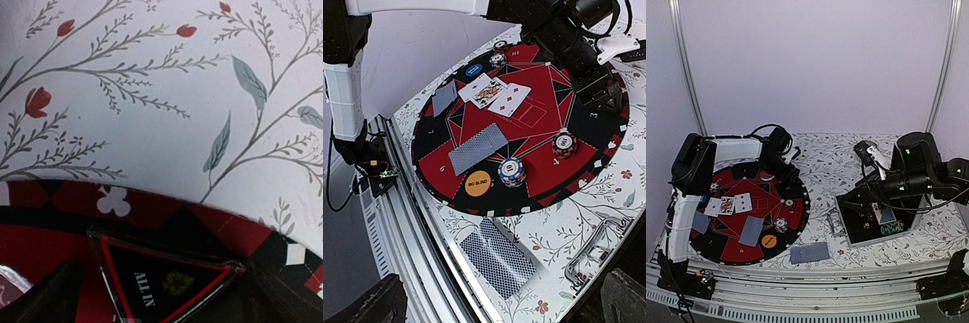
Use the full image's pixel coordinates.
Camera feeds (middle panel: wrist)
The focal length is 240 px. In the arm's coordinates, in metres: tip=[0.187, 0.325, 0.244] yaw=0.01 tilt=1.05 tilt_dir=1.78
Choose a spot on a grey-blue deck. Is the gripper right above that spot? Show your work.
Grey-blue deck: at (500, 259)
Going straight down, the gripper lands at: (565, 294)
Error right in the picture: about -0.083 m
Error up in the picture: about 0.058 m
Picture right, in the arm's axes = (cos(yaw), sin(yaw)) = (cos(0.01), sin(0.01)) = (1.000, 0.010)
Picture up, in the arm's axes = (-sin(yaw), cos(yaw)) = (-0.010, 1.000)
Move = error right * picture right + error up * picture up = -0.083 * (1.000, 0.010) + 0.058 * (-0.010, 1.000) = (-0.084, 0.057) m
Goal = tip + move = (0.187, 0.325) + (-0.084, 0.057) = (0.103, 0.382) m
Length of the move = sqrt((-0.084)^2 + 0.057^2) = 0.102 m
Lined up (within 0.02 m)? 0.102 >= 0.02, so no
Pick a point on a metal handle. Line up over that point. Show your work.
Metal handle: at (588, 244)
Going straight down, the gripper lands at: (565, 294)
Error right in the picture: about 0.040 m
Error up in the picture: about 0.063 m
Picture right, in the arm's axes = (cos(yaw), sin(yaw)) = (cos(0.01), sin(0.01)) = (1.000, 0.010)
Picture up, in the arm's axes = (-sin(yaw), cos(yaw)) = (-0.010, 1.000)
Move = error right * picture right + error up * picture up = 0.040 * (1.000, 0.010) + 0.063 * (-0.010, 1.000) = (0.039, 0.063) m
Goal = tip + move = (0.187, 0.325) + (0.039, 0.063) = (0.226, 0.388) m
Length of the move = sqrt(0.039^2 + 0.063^2) = 0.074 m
Lined up to begin with (within 0.02 m)? 0.074 >= 0.02, so no
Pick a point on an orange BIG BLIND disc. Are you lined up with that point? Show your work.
Orange BIG BLIND disc: at (477, 184)
Going straight down, the gripper lands at: (565, 294)
Error right in the picture: about -0.124 m
Error up in the picture: about 0.190 m
Picture right, in the arm's axes = (cos(yaw), sin(yaw)) = (cos(0.01), sin(0.01)) = (1.000, 0.010)
Picture up, in the arm's axes = (-sin(yaw), cos(yaw)) = (-0.010, 1.000)
Move = error right * picture right + error up * picture up = -0.124 * (1.000, 0.010) + 0.190 * (-0.010, 1.000) = (-0.126, 0.189) m
Goal = tip + move = (0.187, 0.325) + (-0.126, 0.189) = (0.061, 0.514) m
Length of the move = sqrt((-0.126)^2 + 0.189^2) = 0.227 m
Lined up (within 0.02 m)? 0.227 >= 0.02, so no
